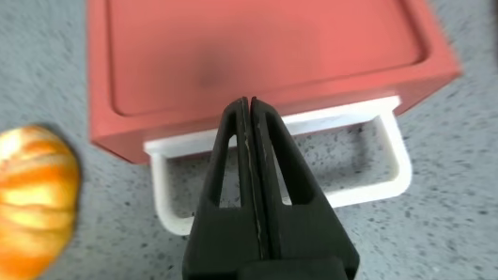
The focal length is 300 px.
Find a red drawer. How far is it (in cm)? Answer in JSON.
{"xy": [256, 39], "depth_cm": 17.0}
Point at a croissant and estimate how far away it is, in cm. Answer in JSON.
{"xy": [9, 204], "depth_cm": 17.7}
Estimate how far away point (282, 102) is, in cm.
15.4
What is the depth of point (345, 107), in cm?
17.2
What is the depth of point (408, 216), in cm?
20.4
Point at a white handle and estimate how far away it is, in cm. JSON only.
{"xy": [395, 158], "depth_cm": 17.5}
